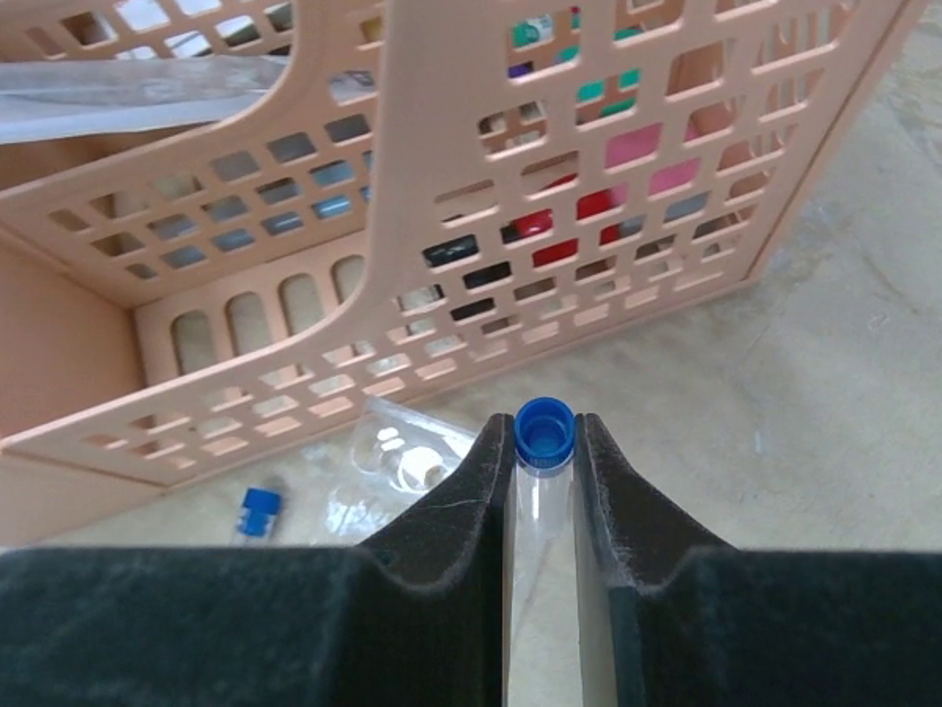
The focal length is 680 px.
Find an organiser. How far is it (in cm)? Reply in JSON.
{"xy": [171, 288], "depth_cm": 28.5}
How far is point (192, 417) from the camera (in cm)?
21.3
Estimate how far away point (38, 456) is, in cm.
19.7
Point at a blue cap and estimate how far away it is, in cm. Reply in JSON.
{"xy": [547, 424], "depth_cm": 13.7}
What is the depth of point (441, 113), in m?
0.126
